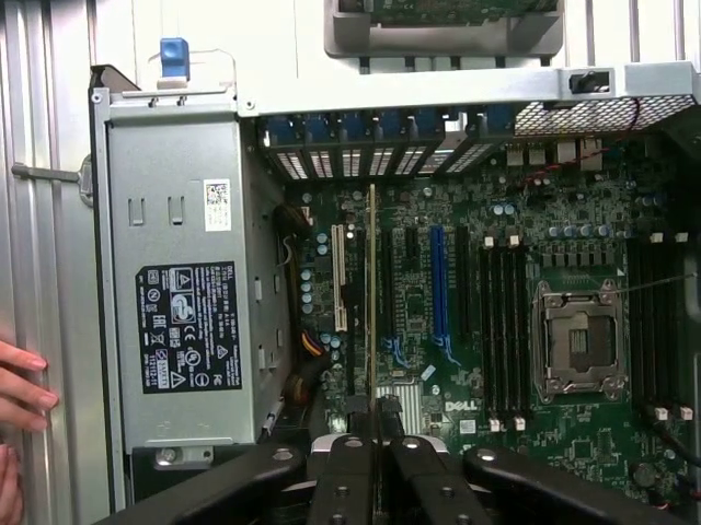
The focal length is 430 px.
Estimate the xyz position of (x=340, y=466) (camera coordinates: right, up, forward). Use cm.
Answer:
(-0.2, -4.3, 9.3)

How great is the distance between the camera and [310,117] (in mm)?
237

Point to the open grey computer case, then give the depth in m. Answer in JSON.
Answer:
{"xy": [438, 96], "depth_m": 0.209}

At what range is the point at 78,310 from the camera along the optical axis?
379 mm

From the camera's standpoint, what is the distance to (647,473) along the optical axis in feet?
1.176

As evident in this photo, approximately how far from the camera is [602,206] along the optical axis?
0.361m

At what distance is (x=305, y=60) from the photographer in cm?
37.9

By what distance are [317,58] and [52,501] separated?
0.459 metres

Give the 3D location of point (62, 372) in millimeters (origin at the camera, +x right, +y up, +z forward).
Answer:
(-257, -94, 382)

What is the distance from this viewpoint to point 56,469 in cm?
38.2

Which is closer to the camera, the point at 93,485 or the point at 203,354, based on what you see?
the point at 203,354

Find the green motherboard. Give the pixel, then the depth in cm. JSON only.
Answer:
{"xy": [547, 432], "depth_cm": 36.2}

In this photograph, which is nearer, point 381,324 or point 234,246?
point 234,246

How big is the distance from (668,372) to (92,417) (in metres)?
0.501

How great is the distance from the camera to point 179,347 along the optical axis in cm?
21.6

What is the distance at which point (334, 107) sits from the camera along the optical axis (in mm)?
209

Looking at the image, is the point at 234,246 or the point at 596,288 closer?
the point at 234,246

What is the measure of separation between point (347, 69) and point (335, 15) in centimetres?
5.0

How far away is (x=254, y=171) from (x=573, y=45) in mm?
317
